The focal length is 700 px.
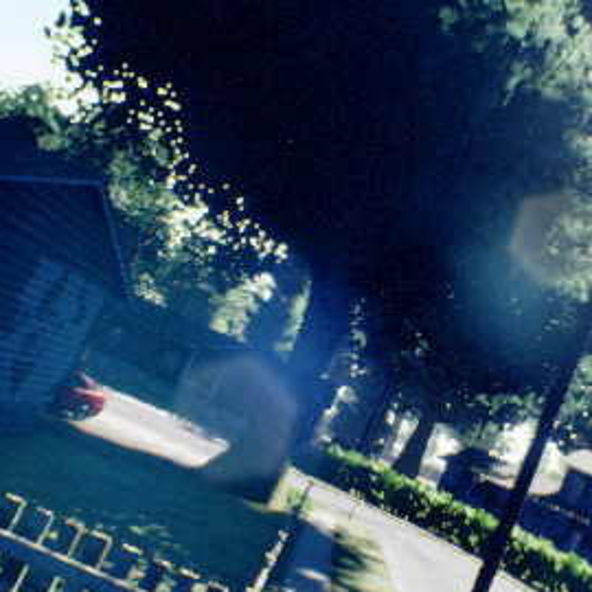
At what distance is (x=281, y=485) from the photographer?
26.7m

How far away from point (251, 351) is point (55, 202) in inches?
1491

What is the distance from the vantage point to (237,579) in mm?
14814

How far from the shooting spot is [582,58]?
2366 centimetres

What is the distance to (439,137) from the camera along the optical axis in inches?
838

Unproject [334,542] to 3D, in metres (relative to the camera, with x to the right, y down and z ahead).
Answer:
(1.43, 8.23, 23.26)

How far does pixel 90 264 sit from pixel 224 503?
849cm

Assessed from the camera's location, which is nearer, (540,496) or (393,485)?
(393,485)

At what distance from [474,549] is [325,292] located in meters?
22.9

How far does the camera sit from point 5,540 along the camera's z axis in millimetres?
6899

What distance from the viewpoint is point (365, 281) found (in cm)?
2504

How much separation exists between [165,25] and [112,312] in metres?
41.4

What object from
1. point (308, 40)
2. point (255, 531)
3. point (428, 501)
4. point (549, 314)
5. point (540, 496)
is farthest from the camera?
point (540, 496)

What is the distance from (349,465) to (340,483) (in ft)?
4.29

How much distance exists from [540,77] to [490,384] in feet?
44.5

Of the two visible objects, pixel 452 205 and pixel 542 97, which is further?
pixel 452 205

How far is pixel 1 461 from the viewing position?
1683 cm

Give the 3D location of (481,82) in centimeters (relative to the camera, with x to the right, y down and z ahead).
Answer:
(535, -606, 1946)

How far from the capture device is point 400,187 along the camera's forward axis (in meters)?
22.3

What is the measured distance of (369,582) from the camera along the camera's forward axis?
63.2 ft

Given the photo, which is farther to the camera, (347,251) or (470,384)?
(470,384)

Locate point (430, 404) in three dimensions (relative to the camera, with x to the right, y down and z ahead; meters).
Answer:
(15.60, 12.29, 77.39)

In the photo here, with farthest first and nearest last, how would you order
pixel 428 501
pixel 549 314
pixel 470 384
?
pixel 428 501, pixel 470 384, pixel 549 314
